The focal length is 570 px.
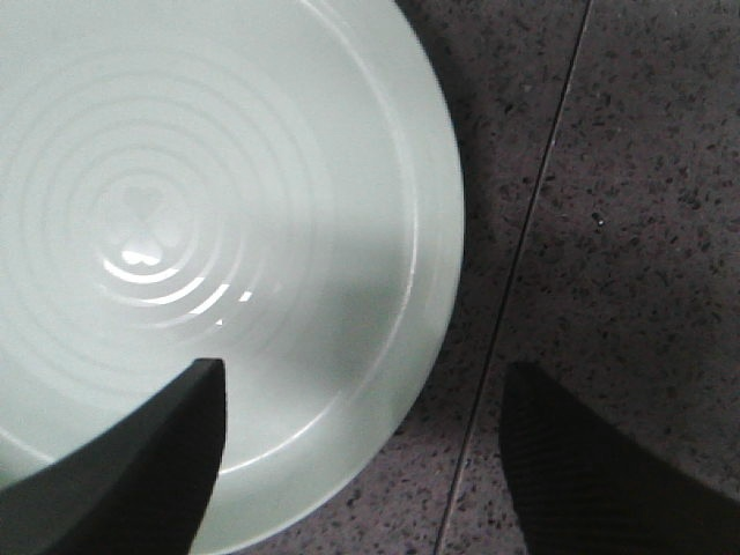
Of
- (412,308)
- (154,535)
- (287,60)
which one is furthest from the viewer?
(287,60)

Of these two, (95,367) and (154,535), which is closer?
(154,535)

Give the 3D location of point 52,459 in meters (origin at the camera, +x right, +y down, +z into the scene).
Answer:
(-0.092, 0.058, 0.166)

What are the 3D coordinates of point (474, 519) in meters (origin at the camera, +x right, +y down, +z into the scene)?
(0.032, 0.080, 0.176)

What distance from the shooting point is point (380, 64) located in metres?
0.149

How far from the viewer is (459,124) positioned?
158 mm

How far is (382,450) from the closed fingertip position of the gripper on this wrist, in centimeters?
5.3

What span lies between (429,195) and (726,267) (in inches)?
4.30

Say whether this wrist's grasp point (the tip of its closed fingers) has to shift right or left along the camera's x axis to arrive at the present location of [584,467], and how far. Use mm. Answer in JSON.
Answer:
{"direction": "right", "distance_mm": 30}

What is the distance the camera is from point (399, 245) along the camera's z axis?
11.3cm

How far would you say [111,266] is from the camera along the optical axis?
0.538ft

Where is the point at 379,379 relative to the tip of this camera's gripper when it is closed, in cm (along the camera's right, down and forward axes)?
(0.3, 0.3, 3.5)

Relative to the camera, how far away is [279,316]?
161mm

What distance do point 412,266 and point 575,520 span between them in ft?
0.175

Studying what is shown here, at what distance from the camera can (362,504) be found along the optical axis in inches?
6.60

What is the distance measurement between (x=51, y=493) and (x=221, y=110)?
0.115 meters

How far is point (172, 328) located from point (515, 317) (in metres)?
0.100

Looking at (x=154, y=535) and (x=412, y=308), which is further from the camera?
(x=412, y=308)

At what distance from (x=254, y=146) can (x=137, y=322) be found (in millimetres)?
61

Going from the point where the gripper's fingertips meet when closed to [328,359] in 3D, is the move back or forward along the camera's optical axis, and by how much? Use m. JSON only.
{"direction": "forward", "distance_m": 0.040}

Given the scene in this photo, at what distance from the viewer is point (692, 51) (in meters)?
0.164

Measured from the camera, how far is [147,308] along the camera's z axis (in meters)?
0.164

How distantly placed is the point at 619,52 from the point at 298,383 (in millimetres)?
122

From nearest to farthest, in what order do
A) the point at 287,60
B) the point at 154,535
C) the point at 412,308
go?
the point at 154,535
the point at 412,308
the point at 287,60

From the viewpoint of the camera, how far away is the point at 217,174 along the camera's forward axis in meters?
0.160

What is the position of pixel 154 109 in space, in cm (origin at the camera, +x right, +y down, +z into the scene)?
(-6.0, -4.2, 16.0)

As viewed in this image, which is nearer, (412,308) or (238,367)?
(412,308)
